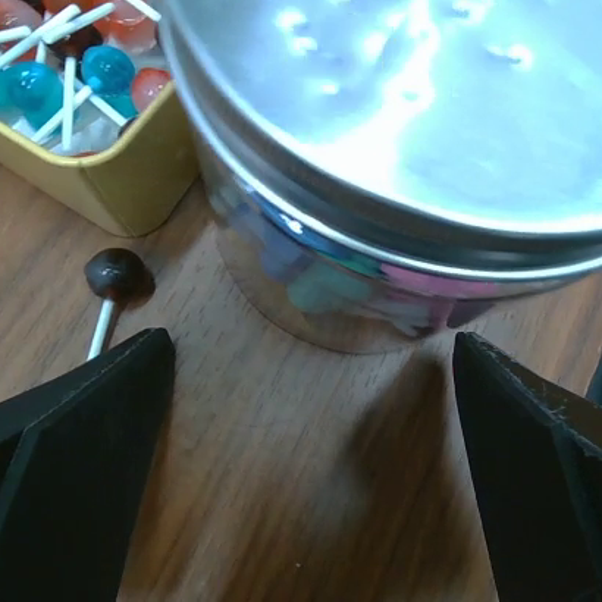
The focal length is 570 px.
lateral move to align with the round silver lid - Right by 3cm
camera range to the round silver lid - 7cm
